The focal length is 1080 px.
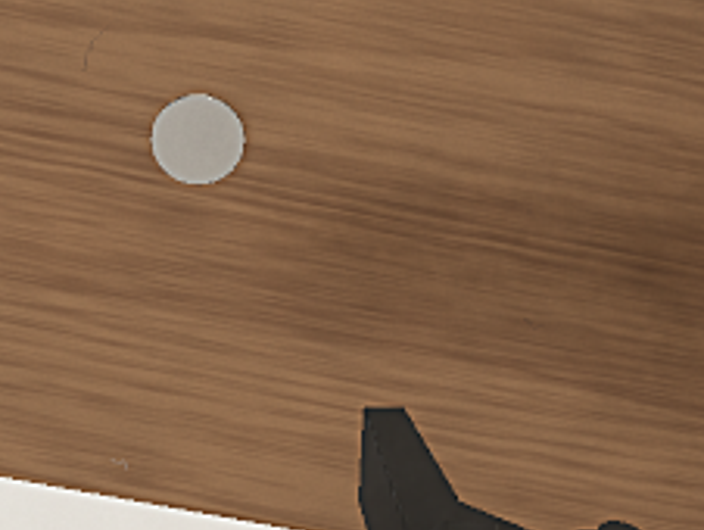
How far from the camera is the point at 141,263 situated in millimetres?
288

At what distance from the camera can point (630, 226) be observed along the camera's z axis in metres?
0.298

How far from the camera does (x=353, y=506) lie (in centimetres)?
32.4

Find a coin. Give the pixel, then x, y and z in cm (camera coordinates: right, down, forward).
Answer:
(197, 138), at (-3.9, -3.2, 27.4)

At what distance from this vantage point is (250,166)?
0.280 meters

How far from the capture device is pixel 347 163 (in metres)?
0.283
